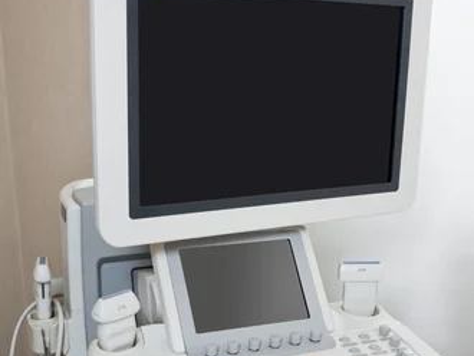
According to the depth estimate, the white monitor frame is 141 cm from the camera.
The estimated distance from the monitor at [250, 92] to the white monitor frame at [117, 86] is 19 cm.
